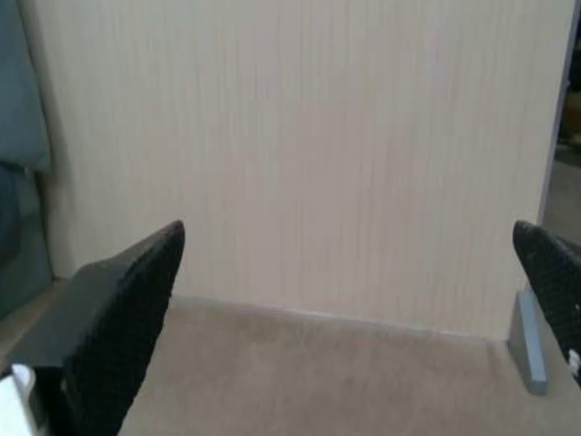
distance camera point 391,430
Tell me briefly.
I'd estimate 67.6 cm.
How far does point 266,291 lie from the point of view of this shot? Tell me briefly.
Roughly 98.4 cm from the viewpoint.
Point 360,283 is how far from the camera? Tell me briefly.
I'd estimate 91.7 cm.
